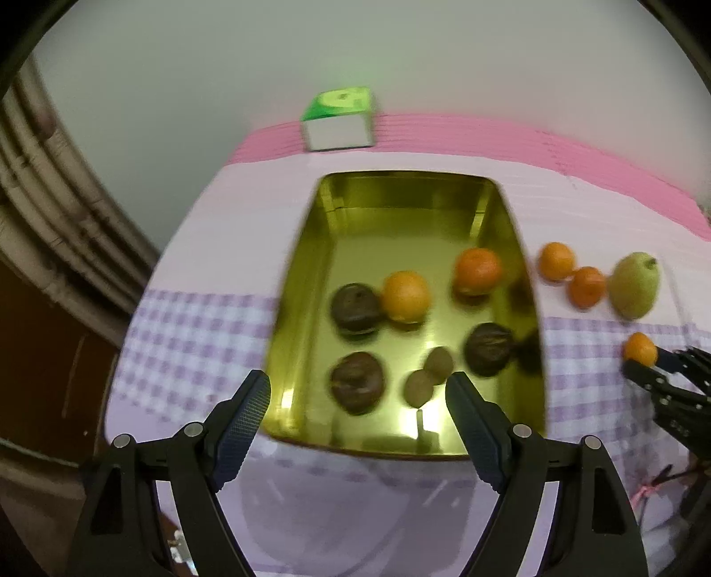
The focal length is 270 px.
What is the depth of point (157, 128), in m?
0.418
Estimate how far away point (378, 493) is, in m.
0.150
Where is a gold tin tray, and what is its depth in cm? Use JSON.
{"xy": [371, 225], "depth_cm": 26.3}
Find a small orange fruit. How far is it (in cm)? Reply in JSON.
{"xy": [556, 259], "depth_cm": 19.0}
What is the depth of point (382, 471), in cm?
15.8
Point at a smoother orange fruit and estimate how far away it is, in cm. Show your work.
Position in the image: (405, 299)
Edge pixels: (405, 270), (405, 322)
Apparent size = 322 - 270 = 52 px
True size: about 3.7 cm
Depth = focal length * true size / apparent size = 270 * 3.7 / 52 = 19.2 cm
